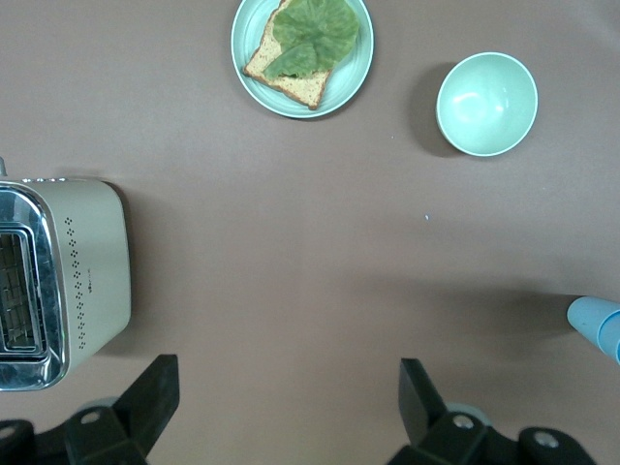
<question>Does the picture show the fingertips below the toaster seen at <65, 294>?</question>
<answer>Yes.</answer>
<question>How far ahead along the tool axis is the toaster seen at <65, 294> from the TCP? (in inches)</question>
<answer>10.6 inches.</answer>
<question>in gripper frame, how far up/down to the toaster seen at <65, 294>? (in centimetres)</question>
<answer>Down by 3.0 centimetres.</answer>
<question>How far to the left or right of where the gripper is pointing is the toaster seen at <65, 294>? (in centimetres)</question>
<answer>Left by 28.1 centimetres.</answer>
